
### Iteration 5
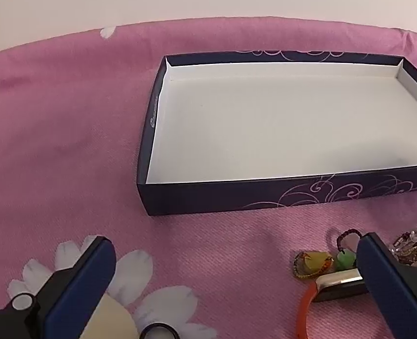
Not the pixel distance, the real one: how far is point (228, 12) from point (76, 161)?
27.4 cm
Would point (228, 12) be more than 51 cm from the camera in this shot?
no

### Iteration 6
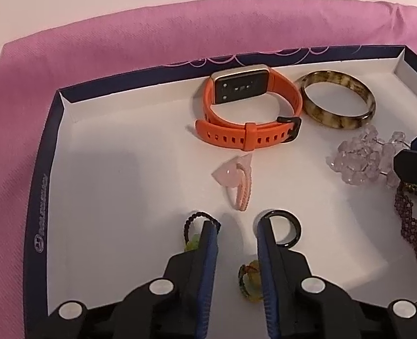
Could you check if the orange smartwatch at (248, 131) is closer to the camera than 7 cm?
no
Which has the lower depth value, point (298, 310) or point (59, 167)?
point (298, 310)
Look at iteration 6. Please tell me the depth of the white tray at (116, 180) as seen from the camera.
17.2 cm
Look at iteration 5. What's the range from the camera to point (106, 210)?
20.8 cm
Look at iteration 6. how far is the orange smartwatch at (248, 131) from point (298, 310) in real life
11.5 cm
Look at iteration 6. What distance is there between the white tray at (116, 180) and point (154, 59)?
13.9 cm
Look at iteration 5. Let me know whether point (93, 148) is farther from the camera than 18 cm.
yes
